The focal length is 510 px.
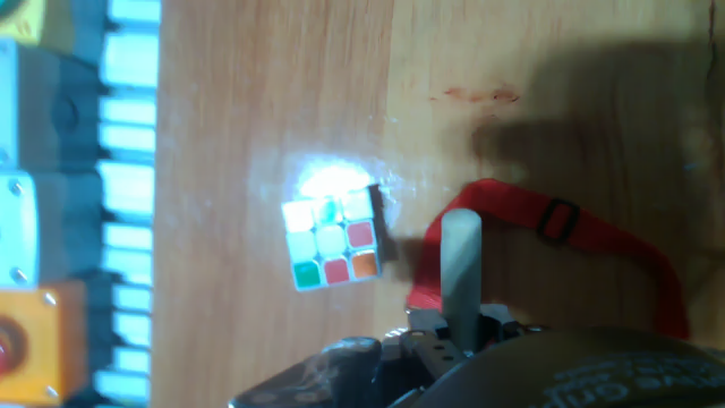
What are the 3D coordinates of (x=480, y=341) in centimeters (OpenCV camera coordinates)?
(3.6, 4.3, 16.6)

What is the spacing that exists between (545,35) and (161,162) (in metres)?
0.288

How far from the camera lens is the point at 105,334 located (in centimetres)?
37.7

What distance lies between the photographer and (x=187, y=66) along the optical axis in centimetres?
37.5

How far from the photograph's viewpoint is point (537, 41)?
35.0 centimetres

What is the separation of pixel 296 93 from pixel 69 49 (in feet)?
0.502

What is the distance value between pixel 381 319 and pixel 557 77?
0.209 meters

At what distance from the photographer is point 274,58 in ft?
1.210

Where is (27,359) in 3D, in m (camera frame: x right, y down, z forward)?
(-0.221, 0.098, 0.331)

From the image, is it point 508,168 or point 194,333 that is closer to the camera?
point 508,168

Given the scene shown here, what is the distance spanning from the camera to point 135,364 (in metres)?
0.394

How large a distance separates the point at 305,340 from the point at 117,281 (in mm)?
150

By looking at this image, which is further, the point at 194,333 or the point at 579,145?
the point at 194,333

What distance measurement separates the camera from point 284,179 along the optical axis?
373 millimetres

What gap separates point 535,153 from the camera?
1.164 ft

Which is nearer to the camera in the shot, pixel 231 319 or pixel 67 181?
pixel 67 181

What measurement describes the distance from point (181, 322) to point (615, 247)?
12.53 inches

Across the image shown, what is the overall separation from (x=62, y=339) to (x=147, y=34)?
0.721 ft

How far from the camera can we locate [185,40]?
0.375m

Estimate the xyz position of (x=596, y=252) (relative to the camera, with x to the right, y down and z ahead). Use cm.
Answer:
(15.7, 3.1, 35.6)

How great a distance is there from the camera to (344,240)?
1.032 feet
